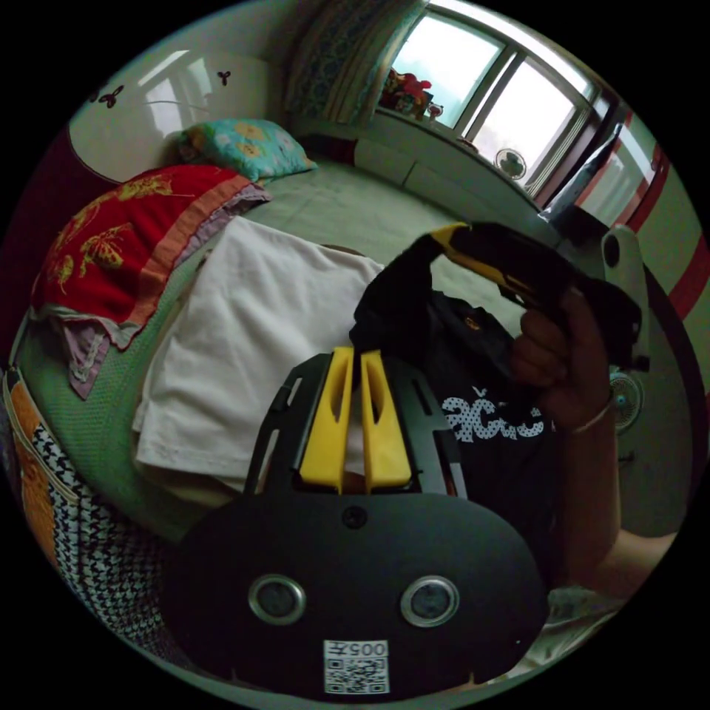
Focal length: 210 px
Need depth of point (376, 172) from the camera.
1129 millimeters
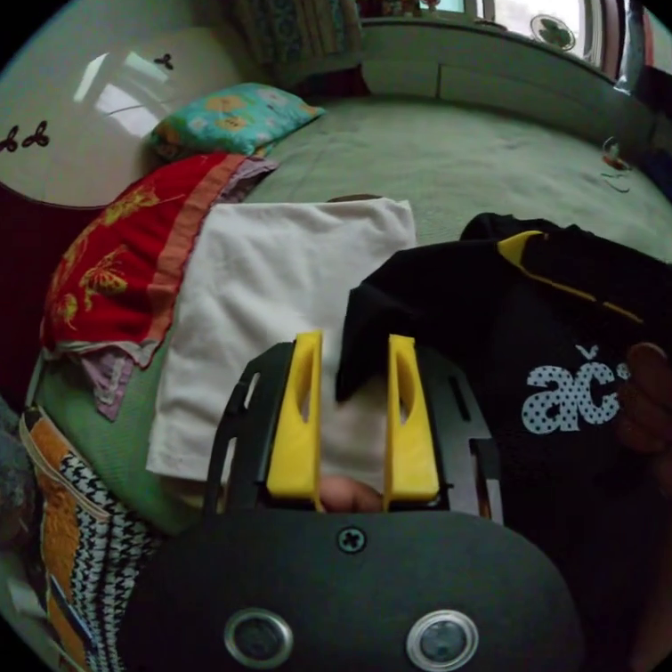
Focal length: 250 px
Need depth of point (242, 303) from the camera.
241 millimeters
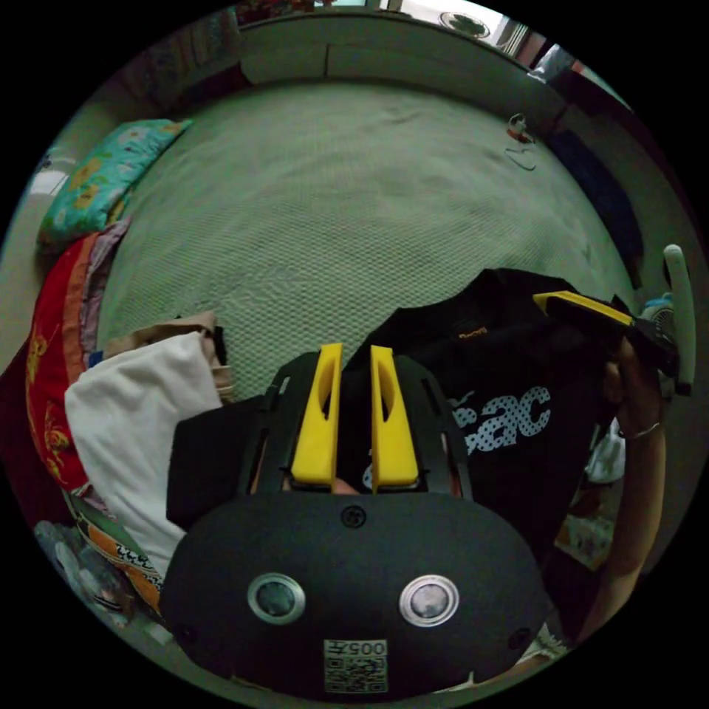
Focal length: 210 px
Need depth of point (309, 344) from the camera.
237 millimeters
